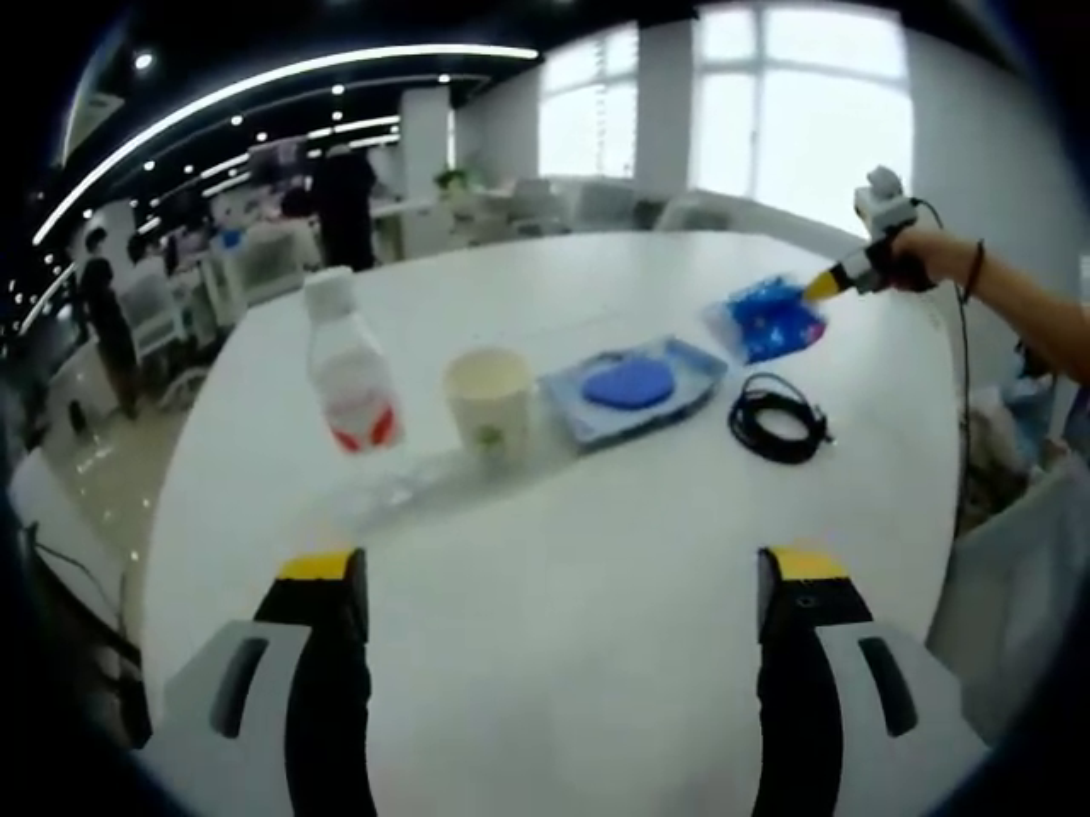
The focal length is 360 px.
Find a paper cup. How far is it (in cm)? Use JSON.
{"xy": [489, 382], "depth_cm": 25.3}
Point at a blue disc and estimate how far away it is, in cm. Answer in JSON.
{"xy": [634, 383], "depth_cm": 37.2}
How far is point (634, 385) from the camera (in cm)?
36.7
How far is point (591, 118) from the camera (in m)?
2.893
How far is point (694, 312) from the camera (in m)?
0.576
